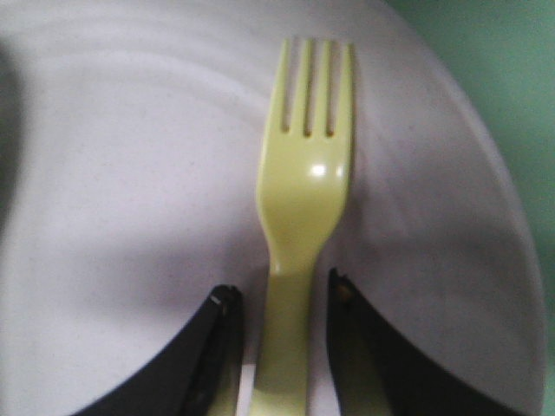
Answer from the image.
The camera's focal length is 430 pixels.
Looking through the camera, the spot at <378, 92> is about 0.111 m away.
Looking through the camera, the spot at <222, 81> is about 0.119 m away.
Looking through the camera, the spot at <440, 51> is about 0.115 m away.
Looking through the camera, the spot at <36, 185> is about 0.127 m away.
